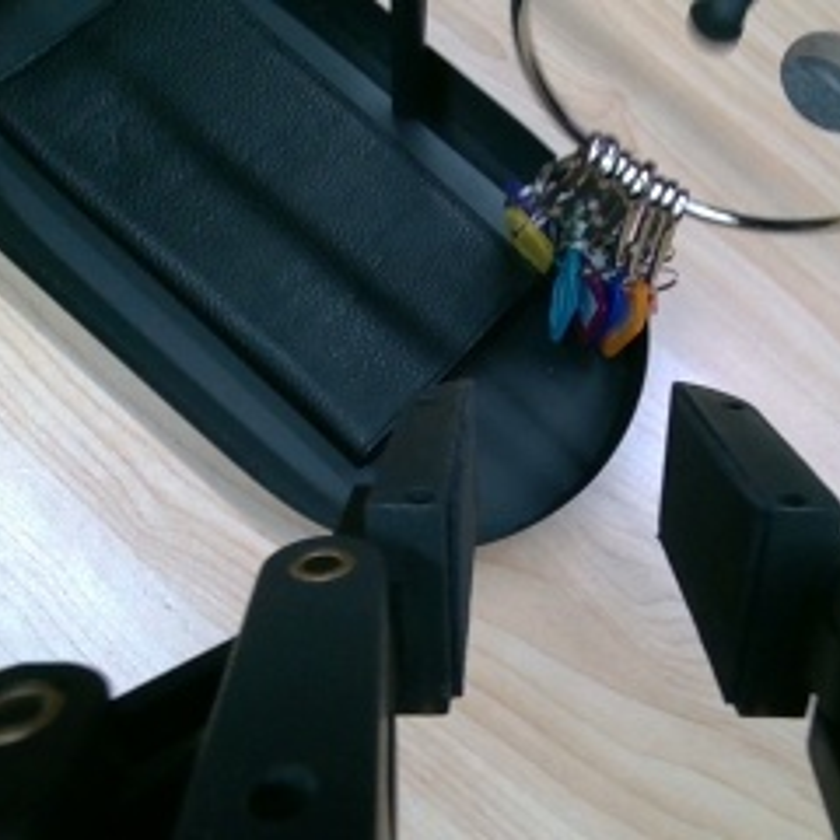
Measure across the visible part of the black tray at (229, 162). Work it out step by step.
Actual size: about 15.3 cm
Edges: (127, 363), (424, 46)
Size in pixels = sqrt((424 - 127)^2 + (363 - 46)^2) = 434 px
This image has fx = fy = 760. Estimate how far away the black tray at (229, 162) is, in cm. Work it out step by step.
Distance = focal length * actual size / size in pixels = 760 * 15.3 / 434 = 26.8 cm
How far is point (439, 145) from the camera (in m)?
0.301
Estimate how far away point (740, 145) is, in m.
0.322
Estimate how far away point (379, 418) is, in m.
0.266
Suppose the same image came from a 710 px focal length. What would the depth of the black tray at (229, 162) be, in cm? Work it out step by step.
Distance = focal length * actual size / size in pixels = 710 * 15.3 / 434 = 25.0 cm
